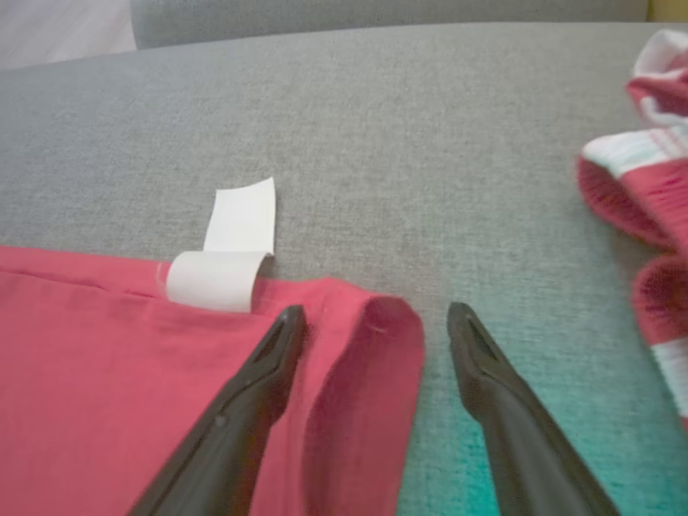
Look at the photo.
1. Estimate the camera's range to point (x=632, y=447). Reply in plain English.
The range from the camera to point (x=632, y=447) is 82 mm.
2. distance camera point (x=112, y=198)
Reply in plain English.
The distance from the camera to point (x=112, y=198) comes out to 158 mm.
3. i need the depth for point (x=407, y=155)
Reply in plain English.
The depth at point (x=407, y=155) is 147 mm.
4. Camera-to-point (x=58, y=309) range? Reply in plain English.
Point (x=58, y=309) has a depth from the camera of 125 mm.
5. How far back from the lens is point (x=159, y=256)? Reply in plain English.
In this image, the depth of point (x=159, y=256) is roughly 136 mm.
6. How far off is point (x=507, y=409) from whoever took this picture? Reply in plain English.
Measured from the camera, point (x=507, y=409) is 67 mm away.
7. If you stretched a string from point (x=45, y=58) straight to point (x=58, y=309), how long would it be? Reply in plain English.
The Euclidean distance from point (x=45, y=58) to point (x=58, y=309) measures 1376 mm.
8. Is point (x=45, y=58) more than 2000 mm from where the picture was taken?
Nope
